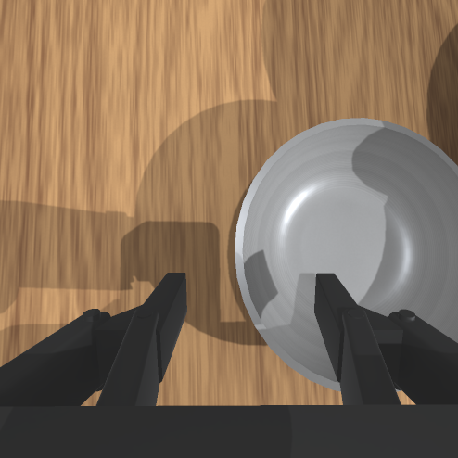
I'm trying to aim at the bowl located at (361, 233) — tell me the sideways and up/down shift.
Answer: Right: 0.053 m; up: 0.014 m
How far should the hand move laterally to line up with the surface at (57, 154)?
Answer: Left: 0.086 m
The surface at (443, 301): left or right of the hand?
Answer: Right
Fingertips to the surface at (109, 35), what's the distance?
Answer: 0.137 m
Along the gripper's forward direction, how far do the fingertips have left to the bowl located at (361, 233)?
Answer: 0.033 m
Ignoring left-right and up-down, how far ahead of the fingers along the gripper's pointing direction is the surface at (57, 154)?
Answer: 0.031 m
